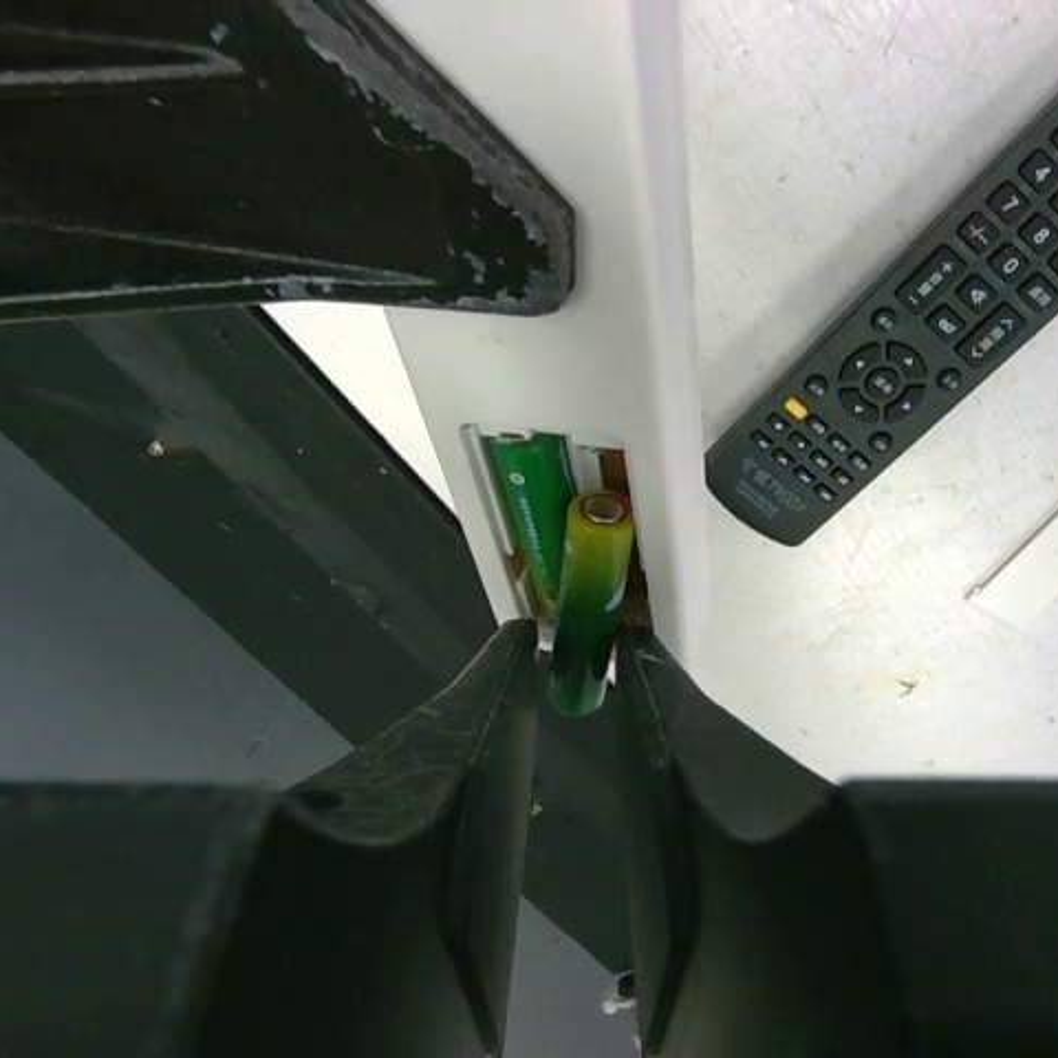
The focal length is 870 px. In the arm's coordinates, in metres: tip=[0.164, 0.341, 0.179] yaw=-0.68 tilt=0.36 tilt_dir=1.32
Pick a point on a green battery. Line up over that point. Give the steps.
Green battery: pixel (598, 519)
Spot straight below the gripper: (573, 635)
Offset right in the image ~ 0.005 m
Offset up in the image ~ 0.030 m
Image right, in the arm's axes = (cos(yaw), sin(yaw)) = (cos(-0.68), sin(-0.68)) = (0.778, -0.629)
Image up, in the arm's axes = (-sin(yaw), cos(yaw)) = (0.629, 0.778)
Move = offset right * image right + offset up * image up = 0.005 * (0.778, -0.629) + 0.030 * (0.629, 0.778) = (0.023, 0.020) m
New position = tip + move = (0.164, 0.341) + (0.023, 0.020) = (0.187, 0.361) m
Distance to move = sqrt(0.023**2 + 0.020**2) = 0.030 m
Lined up before moving (within 0.02 m)? 0.030 >= 0.02, so no
